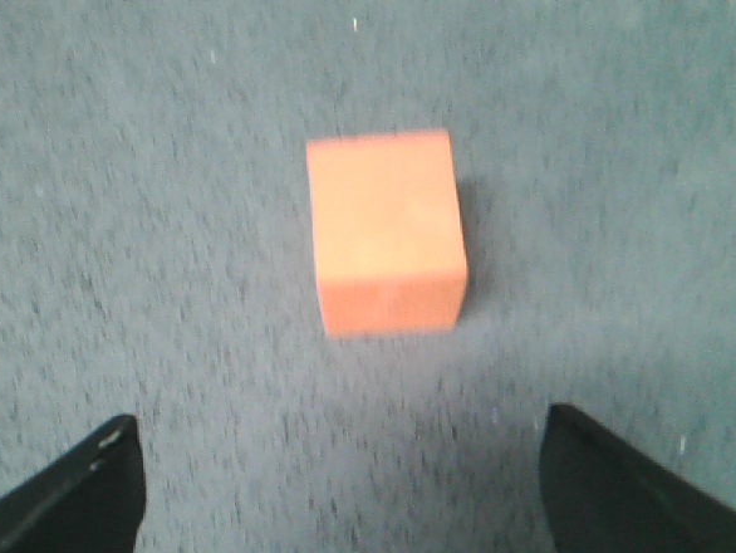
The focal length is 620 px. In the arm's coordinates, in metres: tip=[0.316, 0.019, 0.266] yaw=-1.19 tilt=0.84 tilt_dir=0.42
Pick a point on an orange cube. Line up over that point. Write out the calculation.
Orange cube: at (389, 257)
Going straight down, the gripper lands at: (373, 538)
Offset right in the picture ≈ 0.012 m
Offset up in the picture ≈ 0.093 m
Picture right, in the arm's axes = (cos(yaw), sin(yaw)) = (cos(-1.19), sin(-1.19)) = (0.372, -0.928)
Picture up, in the arm's axes = (-sin(yaw), cos(yaw)) = (0.928, 0.372)
Move = offset right × picture right + offset up × picture up = 0.012 × (0.372, -0.928) + 0.093 × (0.928, 0.372) = (0.091, 0.023) m
Goal = tip + move = (0.316, 0.019) + (0.091, 0.023) = (0.407, 0.042) m
Distance to move = √(0.091² + 0.023²) = 0.094 m
Lined up before moving (within 0.02 m)? 0.094 ≥ 0.02, so no
